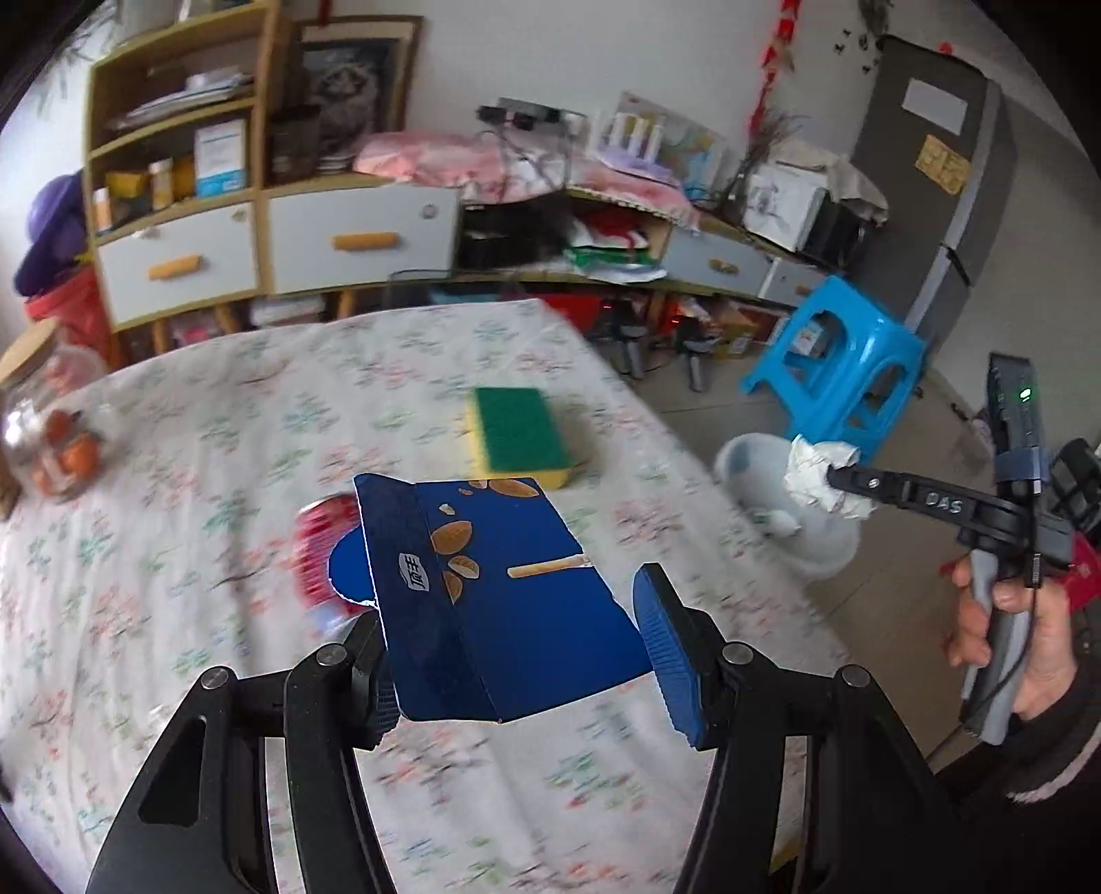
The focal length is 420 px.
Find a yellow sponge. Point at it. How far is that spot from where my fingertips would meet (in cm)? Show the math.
Where the fingertips would meet: pixel (538, 572), depth ≈ 13.1 cm
Yellow sponge: pixel (520, 437), depth ≈ 33.3 cm
Ahead = object depth − fingertip depth = 33.3 − 13.1 = 20.2 cm
Right of the fingertips ≈ -1.4 cm
Down from the fingertips ≈ -5.5 cm
Total distance = √(ahead² + right² + down²) = √(20.2² + (-1.4)² + (-5.5)²) = 21.0 cm
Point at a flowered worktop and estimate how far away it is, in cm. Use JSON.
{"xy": [207, 441], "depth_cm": 28.8}
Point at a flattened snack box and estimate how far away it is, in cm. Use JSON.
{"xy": [496, 592], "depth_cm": 10.1}
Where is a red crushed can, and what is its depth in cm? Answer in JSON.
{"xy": [318, 551], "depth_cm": 22.5}
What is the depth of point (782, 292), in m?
1.364
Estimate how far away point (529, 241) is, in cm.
94.1
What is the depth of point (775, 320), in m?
1.529
